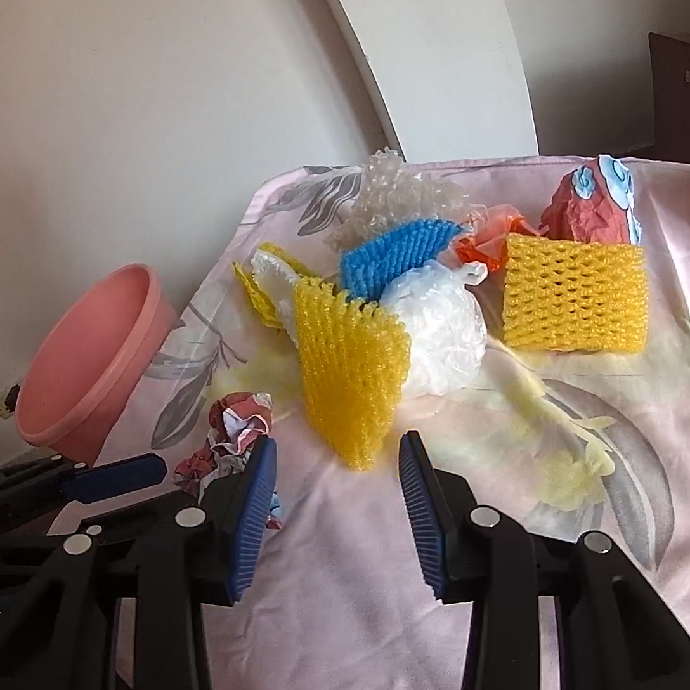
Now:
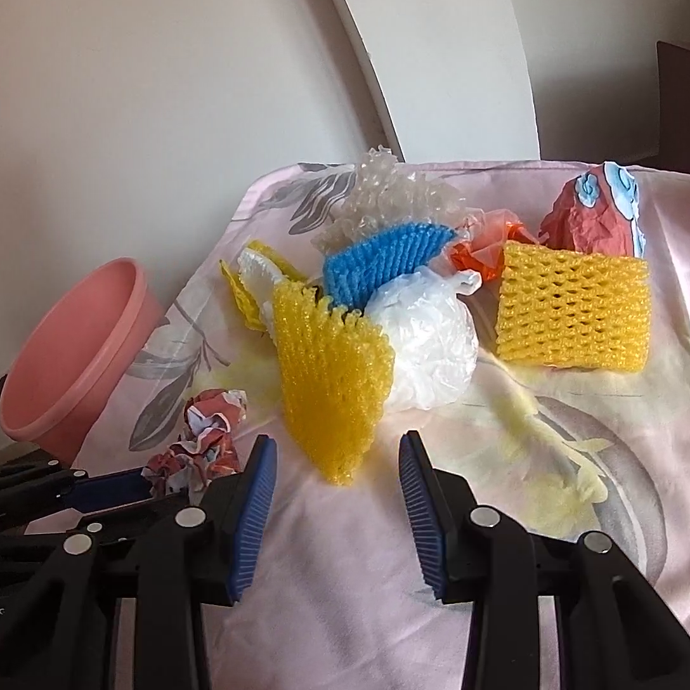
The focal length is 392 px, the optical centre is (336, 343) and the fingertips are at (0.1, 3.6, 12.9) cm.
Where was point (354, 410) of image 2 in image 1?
[374, 395]
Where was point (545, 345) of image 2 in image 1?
[549, 330]
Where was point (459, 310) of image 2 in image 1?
[467, 299]
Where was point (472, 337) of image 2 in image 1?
[481, 324]
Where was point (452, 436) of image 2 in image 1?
[465, 420]
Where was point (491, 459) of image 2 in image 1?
[503, 440]
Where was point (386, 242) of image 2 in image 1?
[398, 238]
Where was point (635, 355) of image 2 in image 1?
[635, 336]
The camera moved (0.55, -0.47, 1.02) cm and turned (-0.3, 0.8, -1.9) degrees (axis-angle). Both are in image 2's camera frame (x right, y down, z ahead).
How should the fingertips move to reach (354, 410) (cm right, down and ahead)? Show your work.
In image 1: (374, 395)
Lens distortion: small
Without the rotation = (374, 395) rotated by (0.3, -0.8, 1.9) degrees = (367, 394)
Parallax in y = 394 − 410 = -16 px
Pixels from centre = 394 − 343 = 51 px
Depth = (focal length × move down − pixels from centre × move ahead) / parallax = (392 × (-0.47) − 51 × 1.02) / (-16) = (-184.24 − 52.02) / (-16) = -236.26 / (-16) = 14.8 cm
Right of the camera = (x − centre x) × depth / focal length = (354 − 336) × 14.8 / 392 = 0.7 cm
Down from the camera = (y − centre y) × depth / focal length = (410 − 343) × 14.8 / 392 = 2.5 cm
Offset = (right, down, depth) − fingertips = (0.7, 2.5, 14.8) − (0.1, 3.6, 12.9) = (0.6, -1.1, 1.9) cm
Is that point where the fingertips would close? no
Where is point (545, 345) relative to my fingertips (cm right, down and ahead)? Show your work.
In image 1: (549, 330)
Lens distortion: too large to triangulate
Depth by eye ≈ 16.3 cm
Right of the camera ≈ 9.7 cm
Down from the camera ≈ 0.1 cm
Offset = (right, down, depth) − fingertips = (9.7, 0.1, 16.3) − (0.1, 3.6, 12.9) = (9.6, -3.5, 3.4) cm
Is that point where the fingertips would close? no
